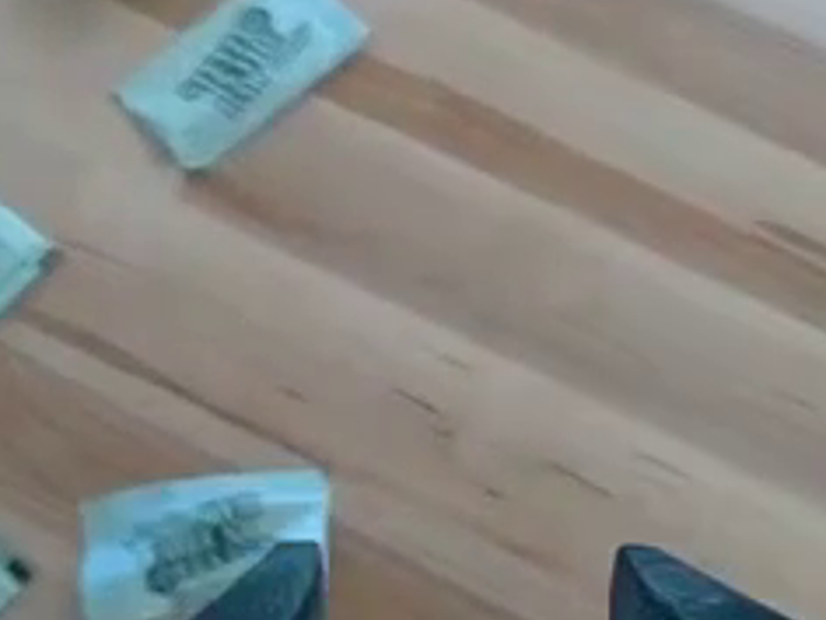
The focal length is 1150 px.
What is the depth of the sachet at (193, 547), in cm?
28.4
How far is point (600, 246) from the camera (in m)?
0.30
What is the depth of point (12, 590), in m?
0.28
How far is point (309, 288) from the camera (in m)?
0.30
